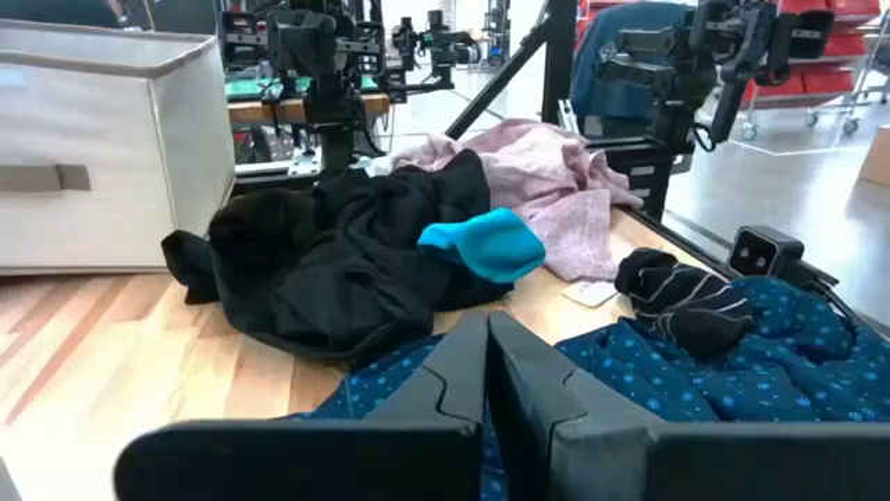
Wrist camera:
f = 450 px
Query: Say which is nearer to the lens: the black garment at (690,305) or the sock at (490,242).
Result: black garment
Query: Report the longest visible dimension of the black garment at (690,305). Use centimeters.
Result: 11
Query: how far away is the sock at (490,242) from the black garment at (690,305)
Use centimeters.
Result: 16
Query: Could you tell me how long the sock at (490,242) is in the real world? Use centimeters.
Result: 9
